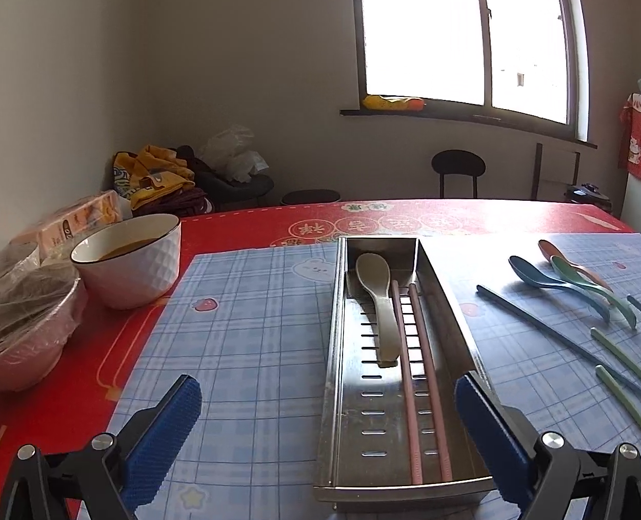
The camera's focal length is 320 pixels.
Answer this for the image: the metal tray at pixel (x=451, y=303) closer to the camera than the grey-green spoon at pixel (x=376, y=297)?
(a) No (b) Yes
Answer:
b
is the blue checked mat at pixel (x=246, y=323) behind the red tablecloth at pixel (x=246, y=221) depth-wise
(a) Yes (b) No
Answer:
b
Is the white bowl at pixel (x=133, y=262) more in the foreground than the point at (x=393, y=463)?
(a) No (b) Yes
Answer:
a
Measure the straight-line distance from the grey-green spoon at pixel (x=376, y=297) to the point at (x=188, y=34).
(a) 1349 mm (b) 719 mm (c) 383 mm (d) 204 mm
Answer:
a
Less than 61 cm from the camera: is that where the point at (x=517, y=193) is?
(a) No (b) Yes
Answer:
a
